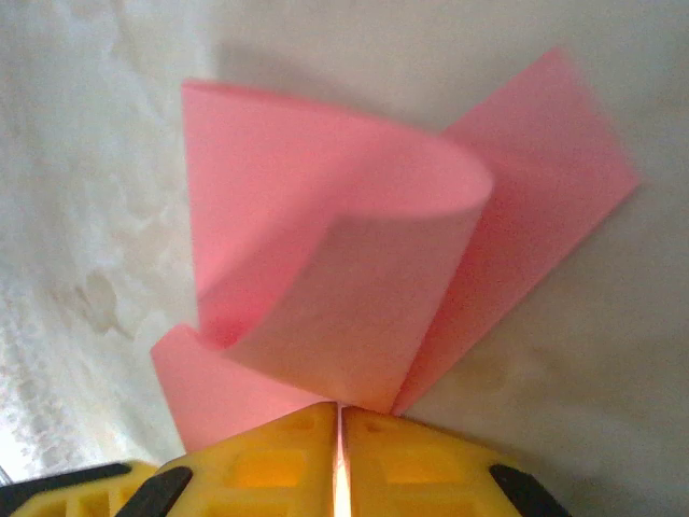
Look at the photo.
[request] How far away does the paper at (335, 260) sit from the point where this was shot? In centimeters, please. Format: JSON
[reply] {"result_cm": 8.1}
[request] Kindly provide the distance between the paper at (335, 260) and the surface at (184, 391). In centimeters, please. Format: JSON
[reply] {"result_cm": 9.0}
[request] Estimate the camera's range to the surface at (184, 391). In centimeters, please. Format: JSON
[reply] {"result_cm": 14.1}
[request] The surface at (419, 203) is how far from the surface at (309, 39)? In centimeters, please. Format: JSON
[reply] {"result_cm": 3.4}
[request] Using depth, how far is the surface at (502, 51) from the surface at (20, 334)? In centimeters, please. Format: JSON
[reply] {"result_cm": 31.9}
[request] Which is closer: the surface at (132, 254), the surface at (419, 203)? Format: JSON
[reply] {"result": "surface at (419, 203)"}
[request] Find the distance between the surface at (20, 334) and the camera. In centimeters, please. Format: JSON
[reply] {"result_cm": 26.7}
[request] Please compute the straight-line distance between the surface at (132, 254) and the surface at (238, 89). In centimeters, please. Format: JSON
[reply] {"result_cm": 7.6}
